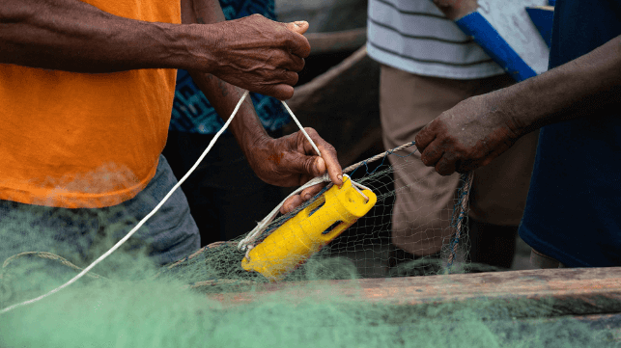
**How far into the scene is the yellow sensor device, counting from the camera (centimeters)? A rough figure will do. Leave out the unit.**
85

**Along its longest axis, how long is the yellow sensor device (centimeters)? A rough figure will do. Leave out the unit.**
19

